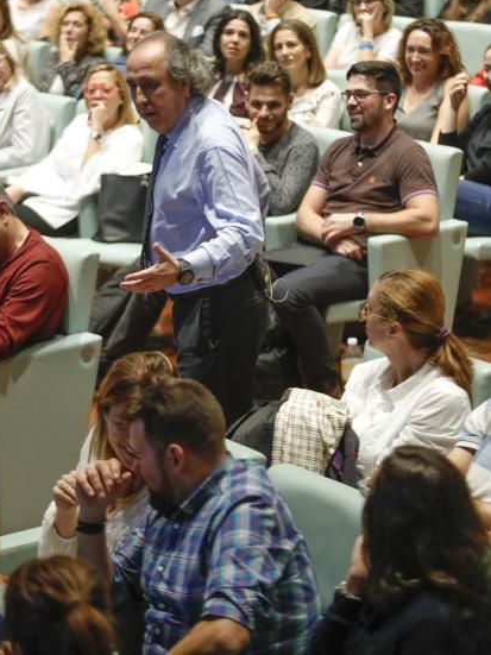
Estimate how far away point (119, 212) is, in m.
7.918
